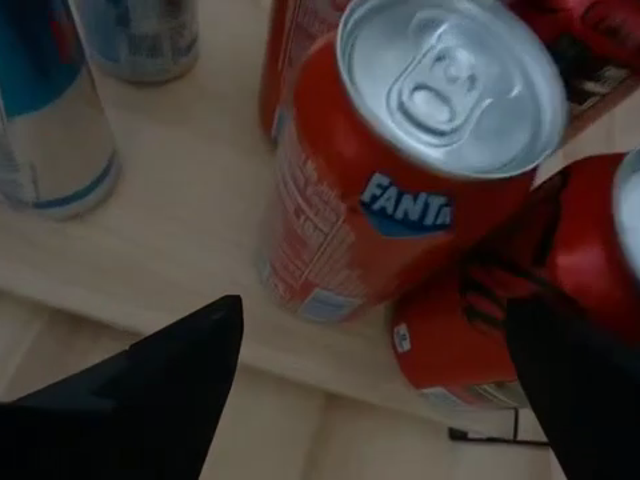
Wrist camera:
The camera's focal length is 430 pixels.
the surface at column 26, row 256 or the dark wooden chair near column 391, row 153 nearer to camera I can't find the dark wooden chair in this picture.
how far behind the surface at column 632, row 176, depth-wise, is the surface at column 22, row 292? Compared with the surface at column 632, row 176, the surface at column 22, row 292 is farther from the lens by 82 mm.
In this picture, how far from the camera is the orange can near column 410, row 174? The orange can near column 410, row 174 has a depth from the camera of 88 mm.
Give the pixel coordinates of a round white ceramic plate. There isn't a round white ceramic plate in this view.
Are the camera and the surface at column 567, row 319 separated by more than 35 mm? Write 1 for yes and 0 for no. 1
